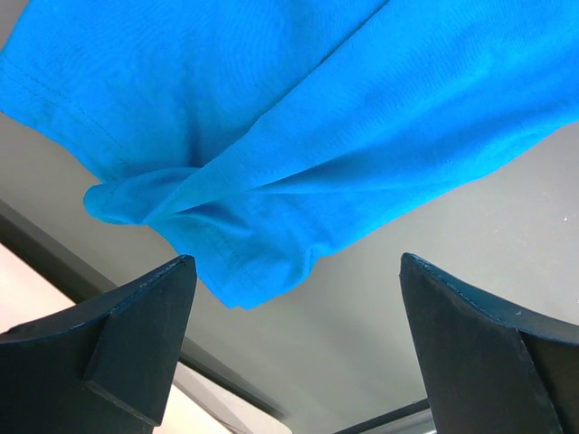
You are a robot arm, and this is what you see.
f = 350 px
The estimated depth of the spot at pixel (52,378) from the camera is 6.4 centimeters.
From the viewpoint of this photo, the spot at pixel (241,26) is 15.3 centimeters away.
distance from the spot at pixel (174,268) to the spot at pixel (379,46) is roughly 12.1 centimeters
The distance between the lens and the spot at pixel (379,46) is 14.6 centimeters.
The distance from the camera to the spot at pixel (50,297) is 22.4 centimeters.
